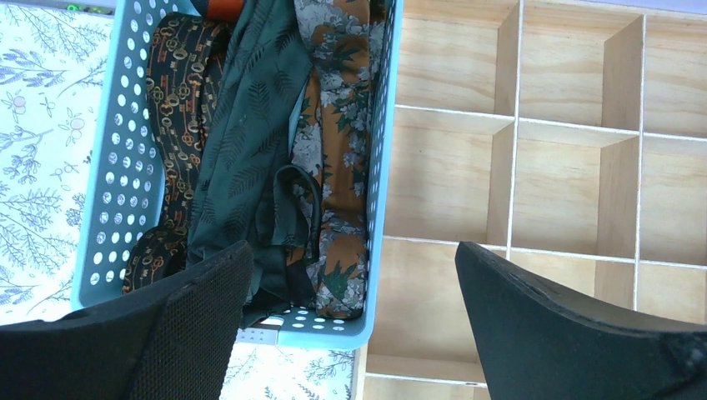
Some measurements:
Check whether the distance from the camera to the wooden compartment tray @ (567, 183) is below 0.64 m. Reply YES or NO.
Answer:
YES.
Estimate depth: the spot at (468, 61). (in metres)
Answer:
0.352
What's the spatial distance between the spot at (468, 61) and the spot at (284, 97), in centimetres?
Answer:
18.5
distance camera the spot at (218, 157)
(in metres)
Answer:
0.291
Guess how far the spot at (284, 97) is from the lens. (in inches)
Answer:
11.8
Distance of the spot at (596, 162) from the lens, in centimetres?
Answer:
34.9
